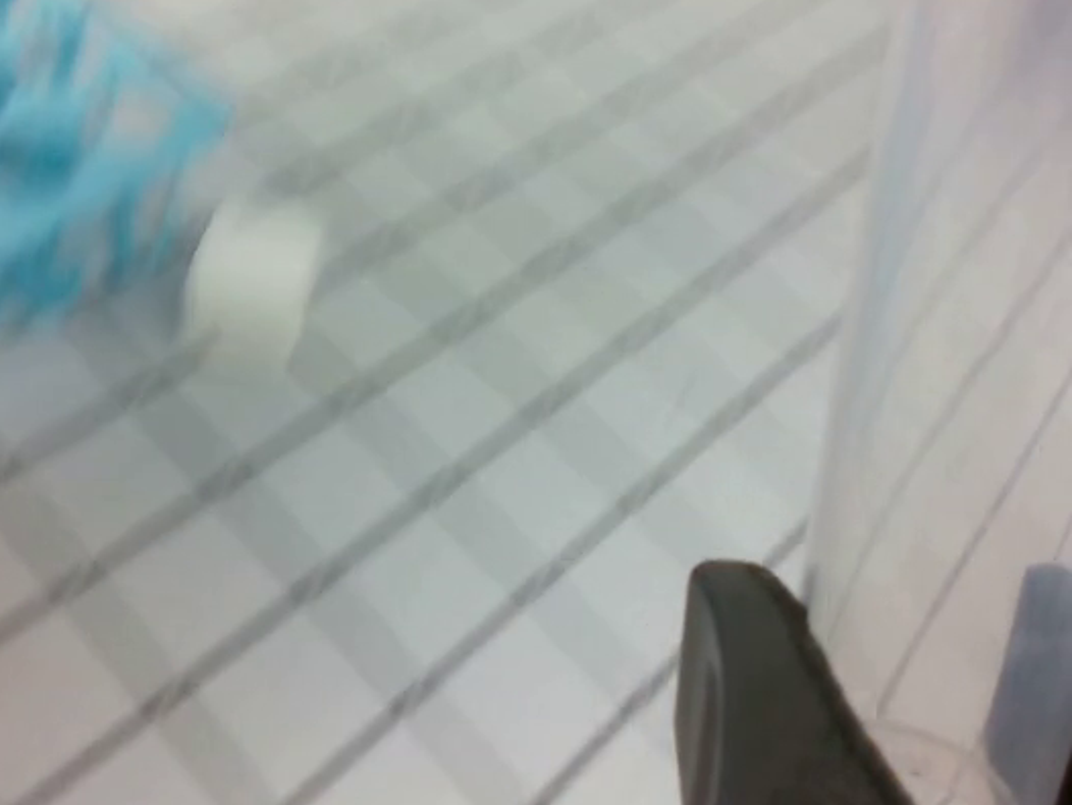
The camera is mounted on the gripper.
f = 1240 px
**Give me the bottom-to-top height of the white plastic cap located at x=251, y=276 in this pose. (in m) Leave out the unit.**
0.03

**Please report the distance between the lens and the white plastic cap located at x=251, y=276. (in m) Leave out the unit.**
0.37

